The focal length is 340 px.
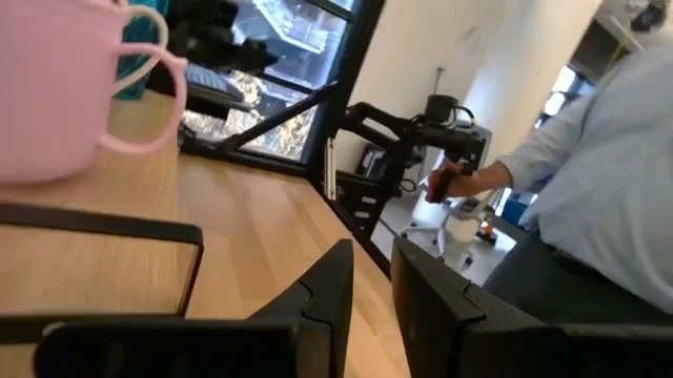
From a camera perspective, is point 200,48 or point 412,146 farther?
point 412,146

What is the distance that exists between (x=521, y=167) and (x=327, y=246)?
1.370 ft

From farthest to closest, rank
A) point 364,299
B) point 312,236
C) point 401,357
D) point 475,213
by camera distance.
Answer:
point 475,213 > point 312,236 > point 364,299 > point 401,357

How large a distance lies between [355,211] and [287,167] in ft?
0.755

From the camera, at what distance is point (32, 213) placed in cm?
9.3

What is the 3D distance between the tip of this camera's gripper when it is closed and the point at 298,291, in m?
0.045

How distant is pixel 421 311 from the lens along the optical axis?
7.4cm

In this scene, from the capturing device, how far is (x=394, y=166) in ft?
3.041

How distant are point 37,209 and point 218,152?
2.233 ft

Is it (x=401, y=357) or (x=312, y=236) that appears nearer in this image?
(x=401, y=357)

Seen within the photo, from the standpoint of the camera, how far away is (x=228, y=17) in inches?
21.43

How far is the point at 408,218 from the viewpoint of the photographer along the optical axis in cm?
363.8

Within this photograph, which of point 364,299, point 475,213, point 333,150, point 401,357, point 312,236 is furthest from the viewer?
point 475,213

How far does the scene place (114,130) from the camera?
0.268 metres

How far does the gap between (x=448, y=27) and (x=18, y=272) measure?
414.4 centimetres

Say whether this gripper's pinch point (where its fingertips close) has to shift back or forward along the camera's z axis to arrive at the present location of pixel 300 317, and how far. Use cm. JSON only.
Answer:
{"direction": "back", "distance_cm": 5.2}

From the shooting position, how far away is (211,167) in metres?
0.688

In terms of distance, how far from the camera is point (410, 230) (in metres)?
3.349

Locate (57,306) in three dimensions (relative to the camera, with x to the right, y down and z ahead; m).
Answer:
(-0.091, 0.037, 0.109)

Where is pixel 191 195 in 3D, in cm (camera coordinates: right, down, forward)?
(-23.5, 0.4, 54.1)

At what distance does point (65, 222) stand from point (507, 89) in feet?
13.316

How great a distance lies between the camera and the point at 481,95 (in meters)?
3.754

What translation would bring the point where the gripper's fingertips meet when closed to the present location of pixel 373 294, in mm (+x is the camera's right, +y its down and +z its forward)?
(38, 123, 366)

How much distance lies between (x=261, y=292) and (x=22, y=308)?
0.963ft

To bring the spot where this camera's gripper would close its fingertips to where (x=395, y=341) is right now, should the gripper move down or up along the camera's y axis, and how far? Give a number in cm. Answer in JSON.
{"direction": "down", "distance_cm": 15.5}

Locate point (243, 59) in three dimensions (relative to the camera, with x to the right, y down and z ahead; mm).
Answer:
(-150, -208, 528)

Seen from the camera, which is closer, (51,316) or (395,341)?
(51,316)
